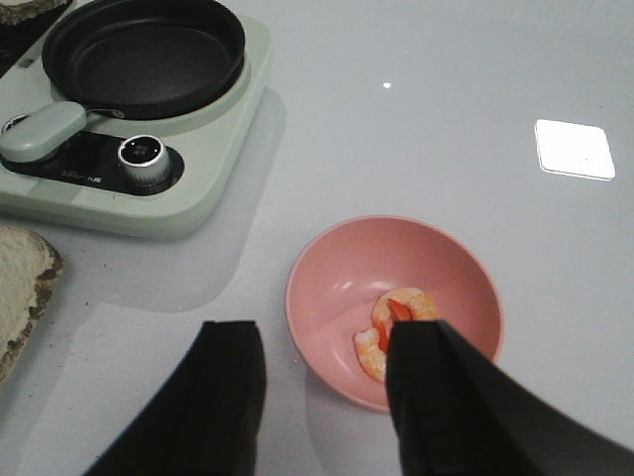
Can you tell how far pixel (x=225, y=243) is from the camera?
39.1 cm.

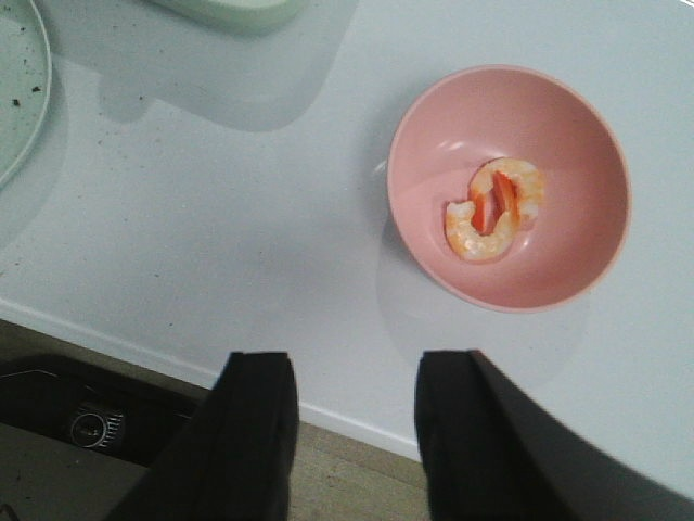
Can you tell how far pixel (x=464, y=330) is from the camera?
32.4 cm.

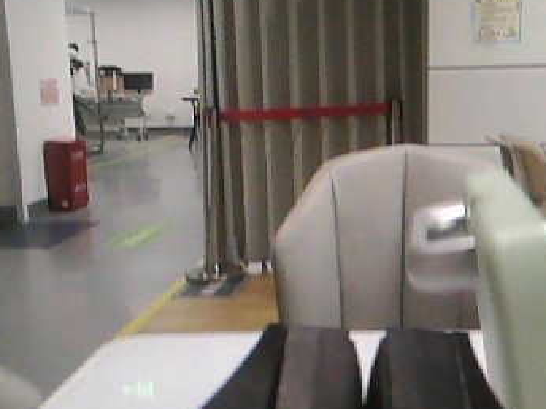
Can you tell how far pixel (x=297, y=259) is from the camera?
140.3 cm.

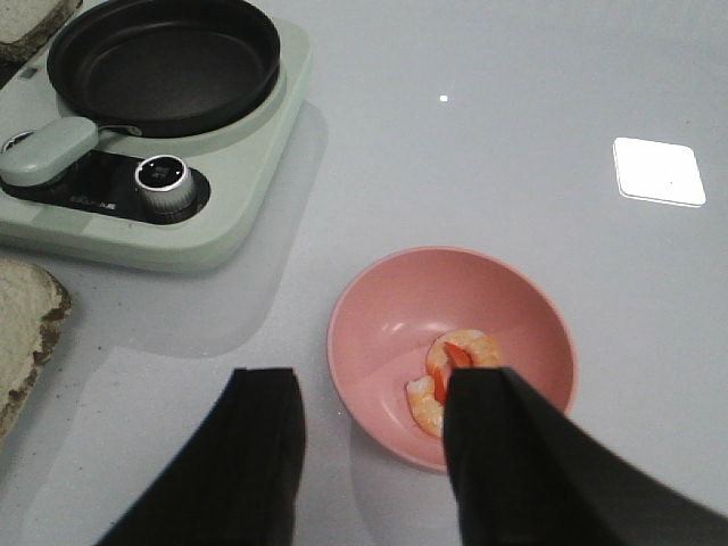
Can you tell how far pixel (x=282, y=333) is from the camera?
36.7 cm.

